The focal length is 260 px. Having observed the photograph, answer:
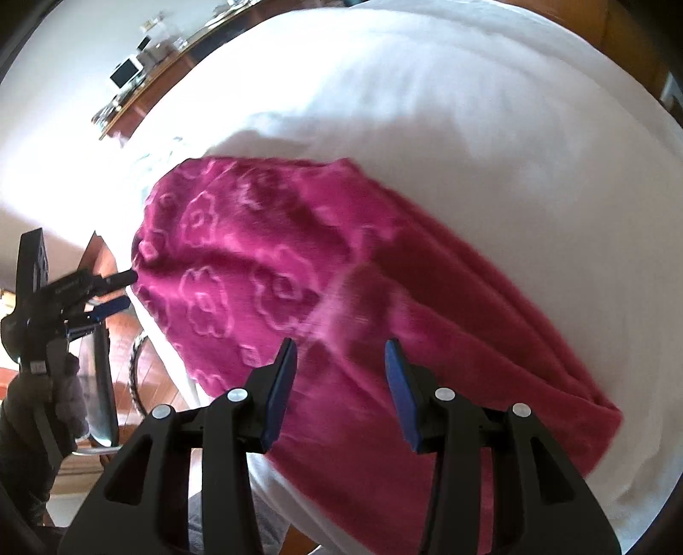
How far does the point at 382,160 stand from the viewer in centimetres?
24.1

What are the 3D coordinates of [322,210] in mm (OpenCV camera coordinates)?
(-13, -59, 215)

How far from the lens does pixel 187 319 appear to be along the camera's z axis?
0.910ft

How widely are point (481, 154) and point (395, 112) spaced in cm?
10.4

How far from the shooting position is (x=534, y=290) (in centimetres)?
16.8

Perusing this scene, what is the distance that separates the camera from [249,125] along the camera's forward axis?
34.1 cm

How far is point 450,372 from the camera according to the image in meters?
0.149

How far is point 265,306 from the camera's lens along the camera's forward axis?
237 millimetres

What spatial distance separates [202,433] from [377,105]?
1.041 feet

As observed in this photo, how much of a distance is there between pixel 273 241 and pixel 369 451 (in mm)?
194

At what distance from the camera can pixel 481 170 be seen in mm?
198

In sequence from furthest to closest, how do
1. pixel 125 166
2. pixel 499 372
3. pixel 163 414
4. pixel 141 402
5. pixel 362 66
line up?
pixel 141 402 > pixel 125 166 > pixel 362 66 > pixel 499 372 > pixel 163 414

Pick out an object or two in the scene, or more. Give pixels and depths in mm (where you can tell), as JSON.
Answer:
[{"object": "magenta fleece pants", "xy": [341, 299]}, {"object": "white bedsheet", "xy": [490, 127], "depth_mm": 198}]

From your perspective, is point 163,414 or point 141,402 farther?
point 141,402

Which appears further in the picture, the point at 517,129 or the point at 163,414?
the point at 517,129

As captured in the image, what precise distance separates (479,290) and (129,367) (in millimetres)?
1724

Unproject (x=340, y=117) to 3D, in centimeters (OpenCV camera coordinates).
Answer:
(0.3, -19.3, 26.9)

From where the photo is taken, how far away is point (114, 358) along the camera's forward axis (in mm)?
1265
